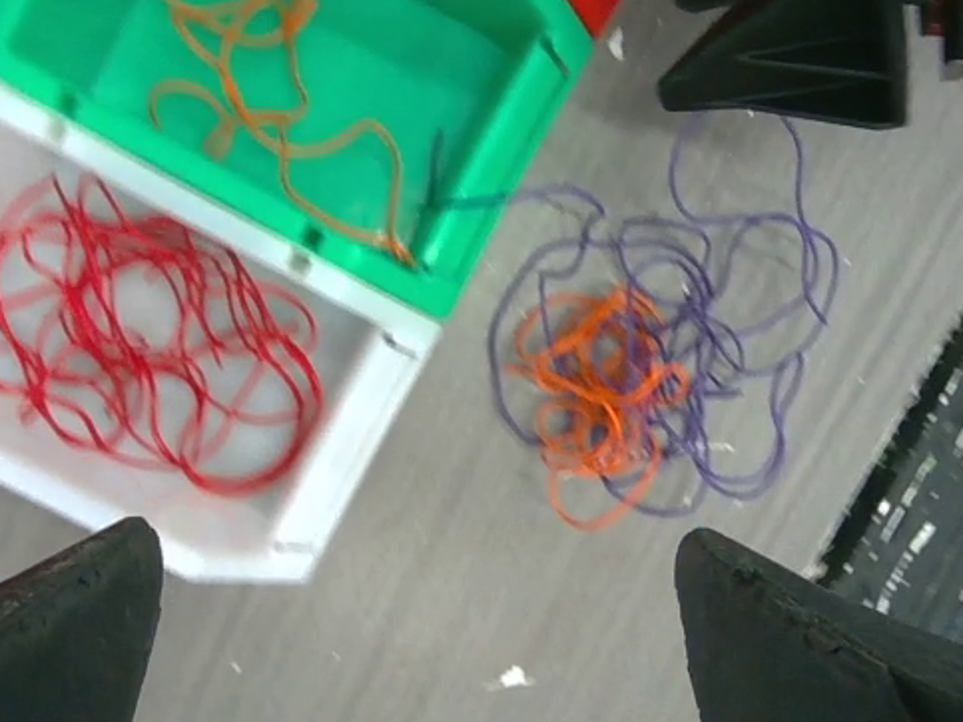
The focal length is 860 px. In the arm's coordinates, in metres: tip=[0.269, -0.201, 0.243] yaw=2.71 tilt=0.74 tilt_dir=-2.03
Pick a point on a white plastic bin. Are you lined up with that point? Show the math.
White plastic bin: at (238, 539)
Going straight down, the gripper lands at: (408, 401)
Gap right in the picture ≈ -0.066 m
Gap up in the picture ≈ -0.049 m
Picture right, in the arm's axes = (cos(yaw), sin(yaw)) = (cos(2.71), sin(2.71)) = (-0.908, 0.418)
Picture up, in the arm's axes = (-sin(yaw), cos(yaw)) = (-0.418, -0.908)
Move = gap right × picture right + gap up × picture up = -0.066 × (-0.908, 0.418) + (-0.049) × (-0.418, -0.908) = (0.080, 0.017) m
New position = tip + move = (0.269, -0.201) + (0.080, 0.017) = (0.349, -0.184) m
Length of the move = √(0.080² + 0.017²) = 0.082 m
Lined up (within 0.02 m)? 0.082 ≥ 0.02, so no
